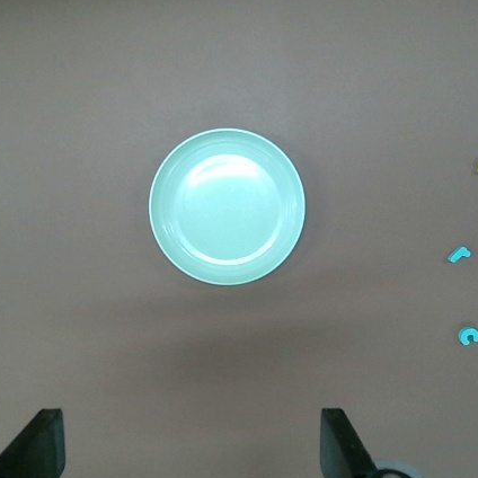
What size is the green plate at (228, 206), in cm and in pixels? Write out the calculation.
Actual size ≈ 19.9 cm
Opposite edges: (148, 207), (306, 207)
Size in pixels = 306 - 148 = 158 px
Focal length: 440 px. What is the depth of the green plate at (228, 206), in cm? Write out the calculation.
Depth = focal length * actual size / size in pixels = 440 * 19.9 / 158 = 55.4 cm
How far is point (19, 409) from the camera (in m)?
0.62
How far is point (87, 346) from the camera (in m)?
0.61
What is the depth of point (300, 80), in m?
0.55
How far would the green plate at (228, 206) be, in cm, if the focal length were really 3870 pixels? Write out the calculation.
Depth = focal length * actual size / size in pixels = 3870 * 19.9 / 158 = 487.4 cm
